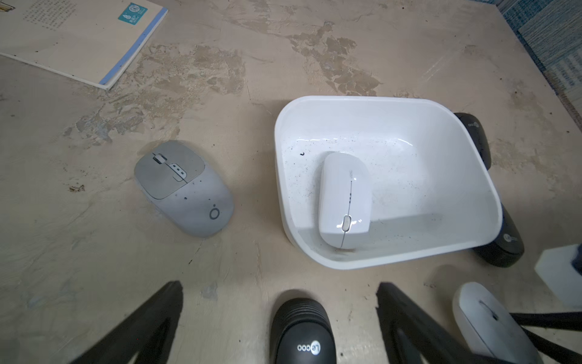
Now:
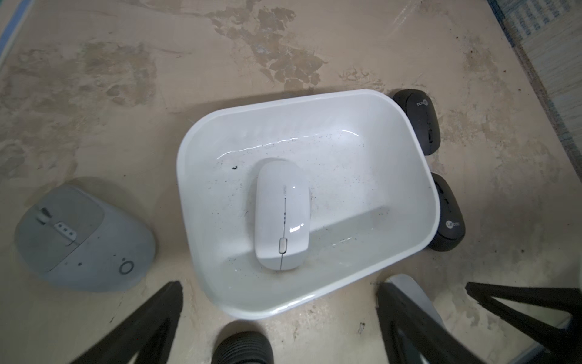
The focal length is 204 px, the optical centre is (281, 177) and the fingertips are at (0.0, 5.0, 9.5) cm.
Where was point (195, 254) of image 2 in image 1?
[285, 209]
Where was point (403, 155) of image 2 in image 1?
[460, 163]
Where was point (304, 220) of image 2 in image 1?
[366, 205]
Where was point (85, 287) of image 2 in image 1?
[184, 220]
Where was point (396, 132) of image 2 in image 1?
[455, 141]
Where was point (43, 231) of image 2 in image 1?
[160, 168]
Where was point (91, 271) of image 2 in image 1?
[192, 207]
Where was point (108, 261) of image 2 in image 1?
[204, 202]
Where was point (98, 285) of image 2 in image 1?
[193, 222]
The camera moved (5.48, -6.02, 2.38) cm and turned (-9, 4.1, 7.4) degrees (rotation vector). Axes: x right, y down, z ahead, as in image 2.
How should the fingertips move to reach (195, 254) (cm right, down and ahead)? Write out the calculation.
In image 1: (285, 209)
Lens distortion: small
Corrected for the turn = (285, 209) rotated by (9, -4.1, -7.4) degrees = (272, 177)
Parallax in x = 272 - 195 = 77 px
Pixels from centre = 272 - 281 = -9 px
Depth = (focal length × move right - pixels from centre × move ahead) / parallax = (204 × 5.48 - (-9) × 2.38) / 77 = (1117.92 - (-21.42)) / 77 = 1139.34 / 77 = 14.8 cm
Right of the camera ≈ -6.3 cm
Down from the camera ≈ 5.3 cm
From the fingertips = (right, down, depth) - fingertips = (-6.3, 5.3, 14.8) - (0.0, 5.0, 9.5) = (-6.3, 0.3, 5.3) cm
Between the fingers? no
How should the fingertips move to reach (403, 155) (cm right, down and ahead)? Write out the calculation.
In image 1: (460, 163)
Lens distortion: small
Corrected for the turn = (460, 163) rotated by (9, -4.1, -7.4) degrees = (436, 110)
Parallax in y = 110 - 155 = -45 px
Pixels from centre = 110 - 177 = -67 px
Depth = (focal length × move down - pixels from centre × move ahead) / parallax = (204 × (-6.02) - (-67) × 2.38) / (-45) = (-1228.08 - (-159.46)) / (-45) = -1068.62 / (-45) = 23.7 cm
Right of the camera ≈ 14.2 cm
Down from the camera ≈ -2.3 cm
From the fingertips = (right, down, depth) - fingertips = (14.2, -2.3, 23.7) - (0.0, 5.0, 9.5) = (14.2, -7.3, 14.2) cm
Between the fingers? no
